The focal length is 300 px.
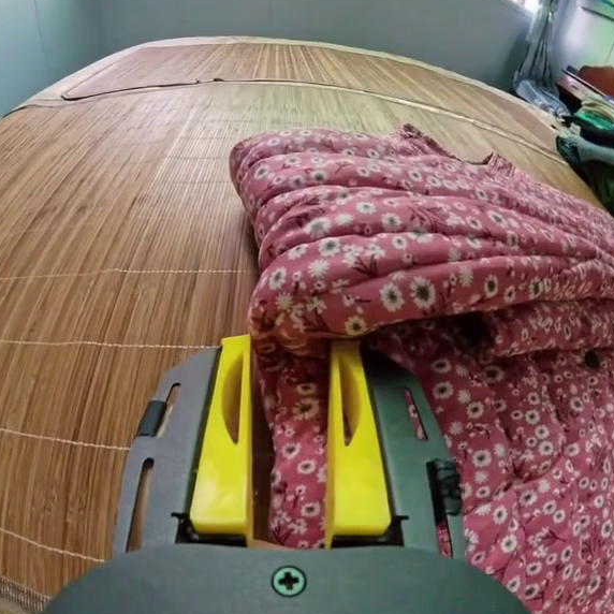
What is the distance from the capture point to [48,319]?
0.683ft

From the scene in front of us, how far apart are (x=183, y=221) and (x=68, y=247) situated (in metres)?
0.130

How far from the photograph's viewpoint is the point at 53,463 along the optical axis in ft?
0.474

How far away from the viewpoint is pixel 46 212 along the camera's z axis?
0.291 metres

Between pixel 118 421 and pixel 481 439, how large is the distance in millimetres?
239

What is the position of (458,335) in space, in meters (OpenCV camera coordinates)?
(0.106, 0.017, 0.198)

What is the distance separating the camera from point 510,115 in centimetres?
88.8

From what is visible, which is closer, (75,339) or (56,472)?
(56,472)

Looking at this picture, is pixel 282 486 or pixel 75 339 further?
pixel 75 339

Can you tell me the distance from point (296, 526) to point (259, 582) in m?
0.098

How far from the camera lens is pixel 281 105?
1.686 ft

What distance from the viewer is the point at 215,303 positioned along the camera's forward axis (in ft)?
0.782

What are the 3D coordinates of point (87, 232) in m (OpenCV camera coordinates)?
(-0.235, -0.089, 0.273)

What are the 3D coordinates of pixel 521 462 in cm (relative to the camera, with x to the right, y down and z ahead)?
(14.4, 9.6, 15.5)

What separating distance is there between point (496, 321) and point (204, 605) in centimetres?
19.8

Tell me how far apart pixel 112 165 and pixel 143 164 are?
2.07 inches

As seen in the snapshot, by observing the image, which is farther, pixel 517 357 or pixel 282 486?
pixel 517 357

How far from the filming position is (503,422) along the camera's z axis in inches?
6.82

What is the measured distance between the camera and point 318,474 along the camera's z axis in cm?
12.9

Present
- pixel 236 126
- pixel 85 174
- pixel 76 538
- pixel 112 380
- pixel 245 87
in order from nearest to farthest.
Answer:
pixel 76 538 → pixel 112 380 → pixel 85 174 → pixel 236 126 → pixel 245 87

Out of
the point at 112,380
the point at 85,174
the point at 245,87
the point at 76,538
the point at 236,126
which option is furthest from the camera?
the point at 245,87

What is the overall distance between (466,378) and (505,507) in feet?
0.286

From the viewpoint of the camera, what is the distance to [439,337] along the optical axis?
19.5 centimetres
